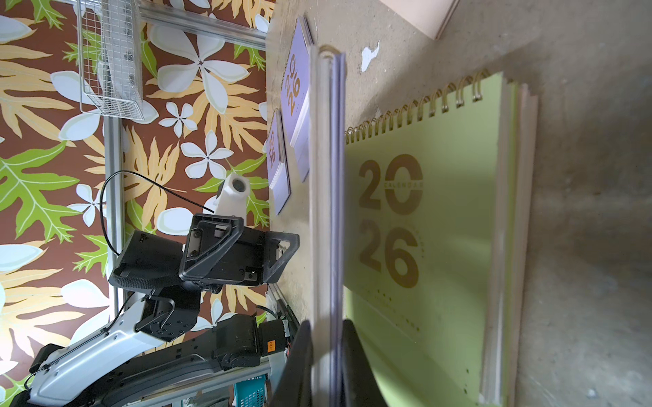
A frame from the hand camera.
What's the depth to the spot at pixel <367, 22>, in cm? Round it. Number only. 22
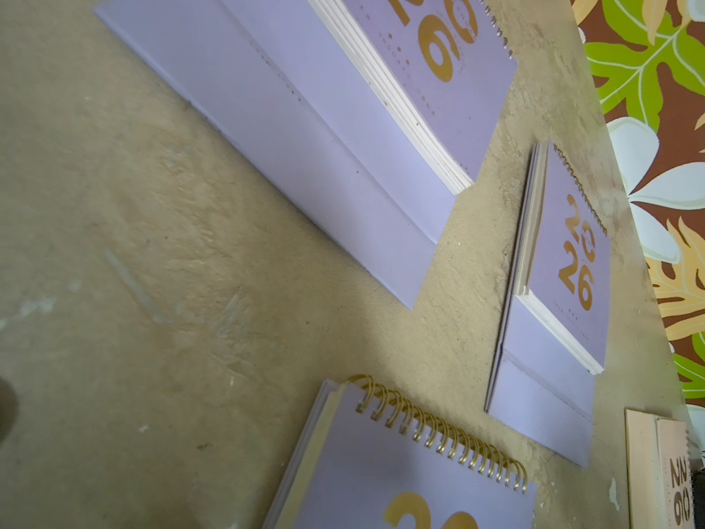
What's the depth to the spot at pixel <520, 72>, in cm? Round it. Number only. 25
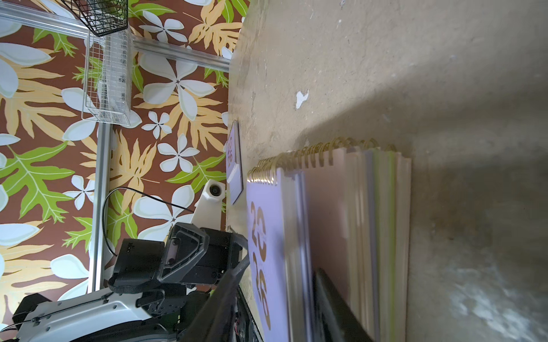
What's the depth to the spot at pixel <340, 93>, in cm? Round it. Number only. 18
